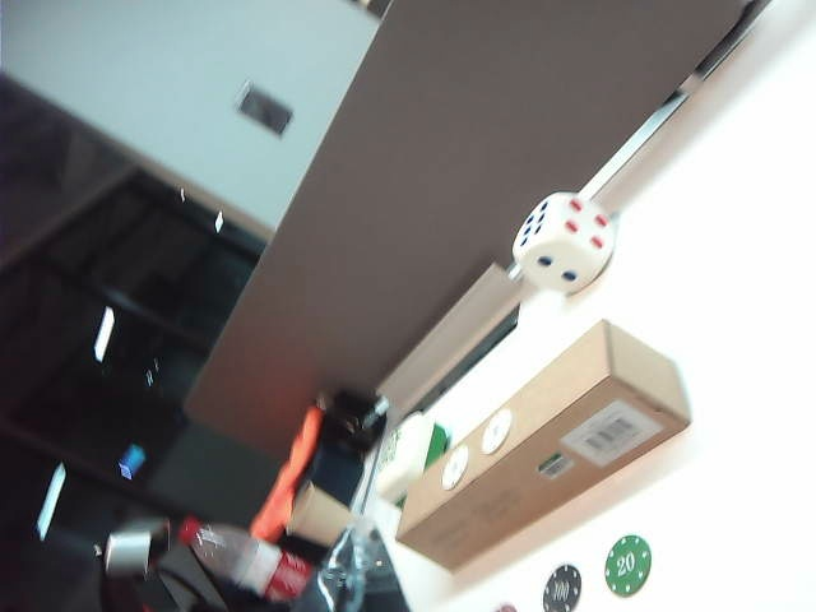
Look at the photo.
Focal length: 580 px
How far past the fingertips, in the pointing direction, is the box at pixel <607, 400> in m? Around 0.241 metres
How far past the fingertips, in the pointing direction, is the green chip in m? Around 0.172 metres
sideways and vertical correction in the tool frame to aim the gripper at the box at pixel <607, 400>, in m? 0.133 metres right, then 0.179 metres down
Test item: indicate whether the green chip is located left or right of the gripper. Right
